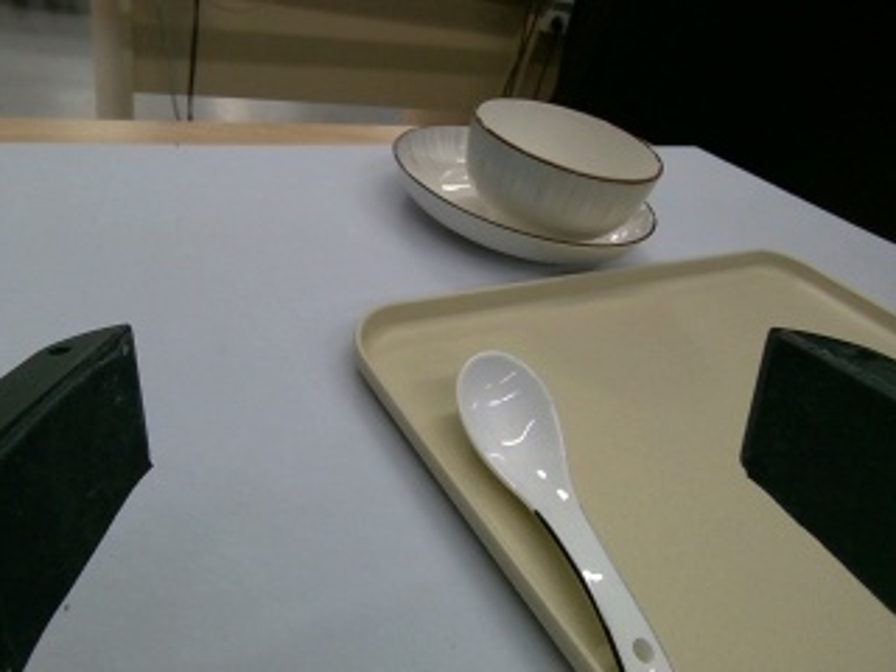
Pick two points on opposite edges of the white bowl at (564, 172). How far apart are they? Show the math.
True size ≈ 10.0 cm
Edge pixels: (471, 140), (644, 197)
Size in the image = √((644 - 471)² + (197 - 140)²) = 182 px
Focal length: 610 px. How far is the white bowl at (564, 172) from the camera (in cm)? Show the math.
Distance = focal length × true size / size in the image = 610 × 10.0 / 182 = 33.5 cm
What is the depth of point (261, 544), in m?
0.189
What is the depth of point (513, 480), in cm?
21.4
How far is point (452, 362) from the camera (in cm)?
27.3
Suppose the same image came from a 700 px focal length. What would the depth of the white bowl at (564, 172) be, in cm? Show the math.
Distance = focal length × true size / size in the image = 700 × 10.0 / 182 = 38.5 cm
